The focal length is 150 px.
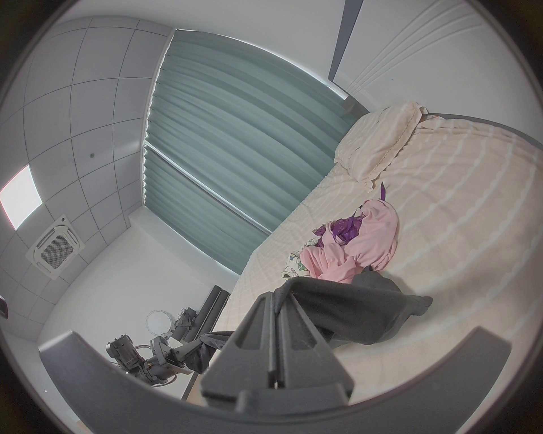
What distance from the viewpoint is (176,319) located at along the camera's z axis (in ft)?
6.896

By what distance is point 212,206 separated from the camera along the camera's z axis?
7.077 ft

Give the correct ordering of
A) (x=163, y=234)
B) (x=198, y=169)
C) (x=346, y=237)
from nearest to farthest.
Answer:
(x=346, y=237) < (x=198, y=169) < (x=163, y=234)

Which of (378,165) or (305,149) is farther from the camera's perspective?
(305,149)

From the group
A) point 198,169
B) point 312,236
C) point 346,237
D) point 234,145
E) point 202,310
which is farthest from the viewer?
point 202,310

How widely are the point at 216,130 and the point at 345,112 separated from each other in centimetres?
136.8

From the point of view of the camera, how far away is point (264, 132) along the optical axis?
1.396 metres

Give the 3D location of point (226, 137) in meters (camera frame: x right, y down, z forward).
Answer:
(-0.511, -0.911, 1.518)

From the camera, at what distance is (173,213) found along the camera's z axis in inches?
100.20

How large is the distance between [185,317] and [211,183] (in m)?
2.255

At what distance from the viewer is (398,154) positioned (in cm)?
42.2

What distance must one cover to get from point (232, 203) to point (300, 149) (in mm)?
1162

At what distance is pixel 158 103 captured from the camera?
1.398 metres

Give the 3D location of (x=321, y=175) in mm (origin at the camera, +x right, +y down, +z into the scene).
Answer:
(551, -452, 1502)

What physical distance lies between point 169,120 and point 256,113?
1.279 meters

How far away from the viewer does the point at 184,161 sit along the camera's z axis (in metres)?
1.828

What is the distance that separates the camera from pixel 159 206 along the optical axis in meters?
2.587

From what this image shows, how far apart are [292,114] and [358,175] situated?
1.099m

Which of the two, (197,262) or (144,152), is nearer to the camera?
(144,152)

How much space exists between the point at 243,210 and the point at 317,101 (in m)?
1.576

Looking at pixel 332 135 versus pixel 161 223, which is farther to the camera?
pixel 161 223

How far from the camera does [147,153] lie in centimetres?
191.1

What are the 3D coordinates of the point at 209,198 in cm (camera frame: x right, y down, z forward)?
(-91.1, -27.9, 207.9)
